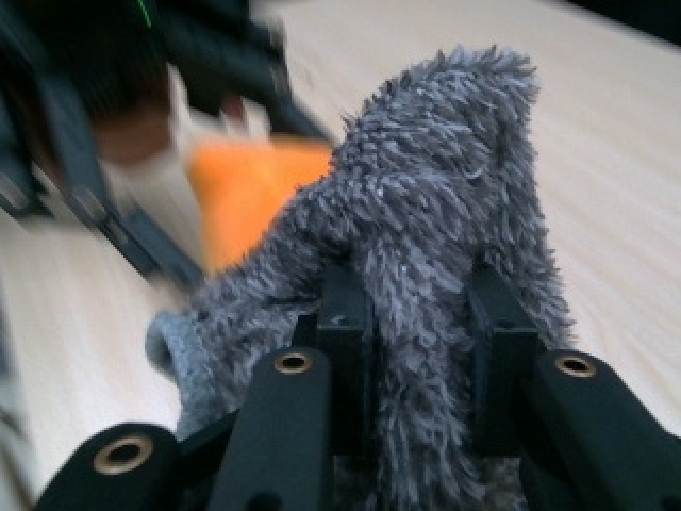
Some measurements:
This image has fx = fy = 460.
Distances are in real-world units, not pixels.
(1) How far is the spot at pixel x=543, y=273 located from the spot at pixel x=418, y=471?
Solution: 4.8 cm
(2) is the spot at pixel x=41, y=260 nearer to camera compared to the spot at pixel x=418, y=471
Solution: nope
(3) I'd like the distance from the camera to the spot at pixel x=543, y=273.
Solution: 9.4 cm
(4) How far does the spot at pixel x=447, y=414 lie from the point of view of this shot?
Solution: 7.4 cm
